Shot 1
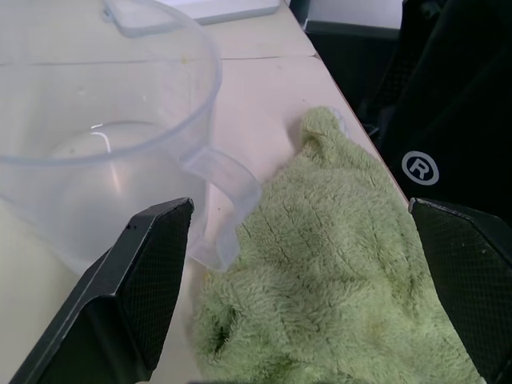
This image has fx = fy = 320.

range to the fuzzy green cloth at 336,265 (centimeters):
13.6
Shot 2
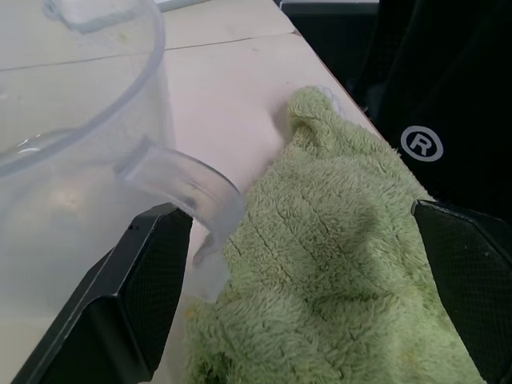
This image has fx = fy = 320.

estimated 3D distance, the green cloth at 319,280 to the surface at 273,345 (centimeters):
2.6
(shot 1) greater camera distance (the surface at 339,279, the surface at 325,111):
surface at 325,111
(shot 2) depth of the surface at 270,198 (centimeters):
12.8
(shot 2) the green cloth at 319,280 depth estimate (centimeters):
10.6
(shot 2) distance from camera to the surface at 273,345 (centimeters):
9.4
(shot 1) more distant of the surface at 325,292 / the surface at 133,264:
surface at 325,292
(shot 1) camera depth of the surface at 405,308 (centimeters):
13.5
